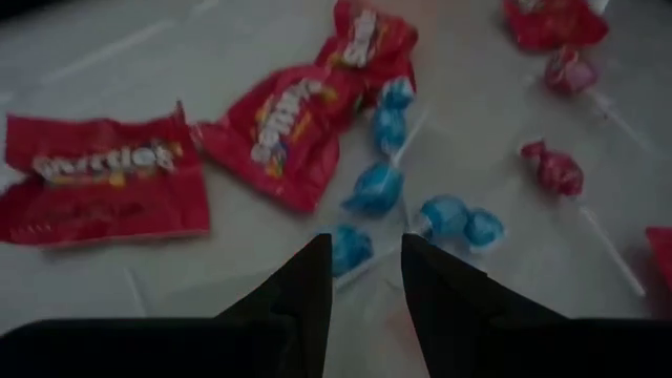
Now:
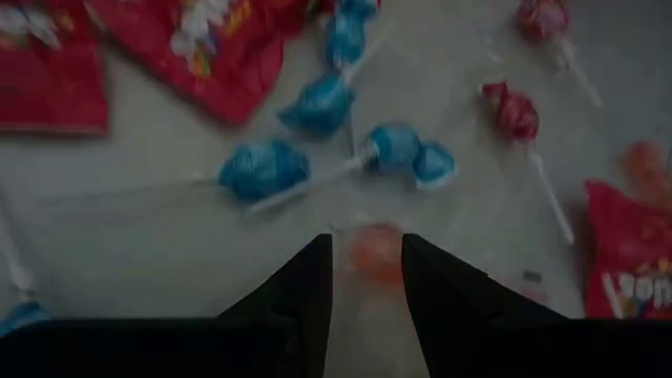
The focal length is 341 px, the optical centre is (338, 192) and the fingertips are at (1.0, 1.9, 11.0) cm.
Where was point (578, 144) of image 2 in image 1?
[631, 191]
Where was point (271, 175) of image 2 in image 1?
[341, 256]
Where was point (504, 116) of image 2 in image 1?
[547, 174]
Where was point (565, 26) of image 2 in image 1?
[594, 81]
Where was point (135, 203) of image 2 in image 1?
[235, 289]
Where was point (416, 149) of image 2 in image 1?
[465, 217]
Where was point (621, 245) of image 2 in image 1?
out of view
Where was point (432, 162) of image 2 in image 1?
[481, 227]
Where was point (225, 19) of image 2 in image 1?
[291, 129]
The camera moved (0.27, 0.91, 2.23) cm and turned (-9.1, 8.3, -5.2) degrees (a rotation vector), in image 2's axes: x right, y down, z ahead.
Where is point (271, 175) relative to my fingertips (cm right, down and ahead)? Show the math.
In image 1: (341, 256)
Lens distortion: small
With the camera's turn undone = (341, 256) rotated by (9.1, -8.3, 5.2) degrees = (288, 199)
Disparity in y = 199 − 175 = 24 px
Pixels from centre = 199 − 192 = 7 px
Depth = (focal length × move down − pixels from centre × move ahead) / disparity = (341 × 0.91 − 7 × 2.23) / 24 = (310.31 − 15.61) / 24 = 294.7 / 24 = 12.3 cm
Right of the camera = (x − centre x) × depth / focal length = (271 − 338) × 12.3 / 341 = -2.4 cm
Down from the camera = (y − centre y) × depth / focal length = (175 − 192) × 12.3 / 341 = -0.6 cm
From the fingertips = (right, down, depth) − fingertips = (-2.4, -0.6, 12.3) − (1.0, 1.9, 11.0) = (-3.4, -2.5, 1.3) cm
Is that point where the fingertips would close? no
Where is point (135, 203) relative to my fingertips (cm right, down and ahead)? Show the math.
In image 1: (235, 289)
Lens distortion: small
With the camera's turn undone = (235, 289) rotated by (9.1, -8.3, 5.2) degrees = (176, 224)
Disparity in x = 176 − 135 = 41 px
Pixels from centre = 176 − 338 = -162 px
Depth = (focal length × move right − pixels from centre × move ahead) / disparity = (341 × 0.27 − (-162) × 2.23) / 41 = (92.07 − (-361.26)) / 41 = 453.33 / 41 = 11.1 cm
Right of the camera = (x − centre x) × depth / focal length = (135 − 338) × 11.1 / 341 = -6.6 cm
Down from the camera = (y − centre y) × depth / focal length = (203 − 192) × 11.1 / 341 = 0.4 cm
From the fingertips = (right, down, depth) − fingertips = (-6.6, 0.4, 11.1) − (1.0, 1.9, 11.0) = (-7.6, -1.5, 0.1) cm
Is that point where the fingertips would close? no
